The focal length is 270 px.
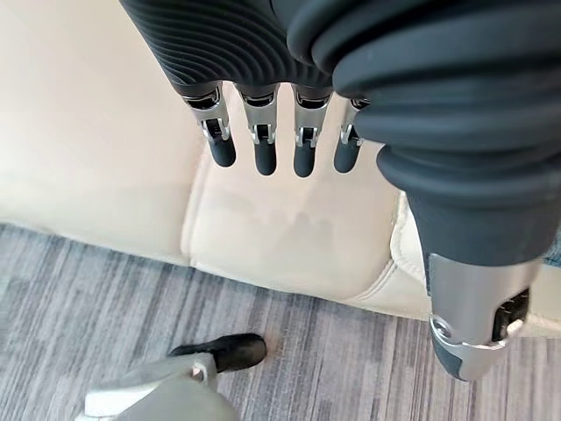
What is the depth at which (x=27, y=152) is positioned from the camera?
0.647 feet

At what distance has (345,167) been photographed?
169 mm

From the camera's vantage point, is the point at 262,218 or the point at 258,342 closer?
the point at 262,218

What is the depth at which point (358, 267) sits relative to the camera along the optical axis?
0.26 m

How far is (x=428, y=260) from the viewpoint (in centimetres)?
6.4

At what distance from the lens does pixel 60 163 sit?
20.2 centimetres

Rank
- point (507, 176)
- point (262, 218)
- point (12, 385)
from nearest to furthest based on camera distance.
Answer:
1. point (507, 176)
2. point (262, 218)
3. point (12, 385)

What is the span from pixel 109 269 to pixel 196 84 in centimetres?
58.6

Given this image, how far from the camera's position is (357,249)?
254mm

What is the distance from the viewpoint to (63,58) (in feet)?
0.65

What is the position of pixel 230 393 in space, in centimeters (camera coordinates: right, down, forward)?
(-11.4, 34.4, 56.5)

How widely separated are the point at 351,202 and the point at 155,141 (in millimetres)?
169

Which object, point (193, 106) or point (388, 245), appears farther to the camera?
point (388, 245)

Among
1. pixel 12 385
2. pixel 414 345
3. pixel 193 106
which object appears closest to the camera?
pixel 193 106

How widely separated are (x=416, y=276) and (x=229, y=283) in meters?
0.43

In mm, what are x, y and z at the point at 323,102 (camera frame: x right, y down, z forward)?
(17, -59, 130)

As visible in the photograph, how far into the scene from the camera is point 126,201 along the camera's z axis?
8.58 inches

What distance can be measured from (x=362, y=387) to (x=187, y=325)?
41.6cm

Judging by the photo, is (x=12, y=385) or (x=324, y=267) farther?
(x=12, y=385)

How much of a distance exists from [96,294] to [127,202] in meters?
0.44

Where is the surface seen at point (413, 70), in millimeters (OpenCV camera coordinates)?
(19, -23, 41)

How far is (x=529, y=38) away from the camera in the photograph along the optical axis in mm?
33

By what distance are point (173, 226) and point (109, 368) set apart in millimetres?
470
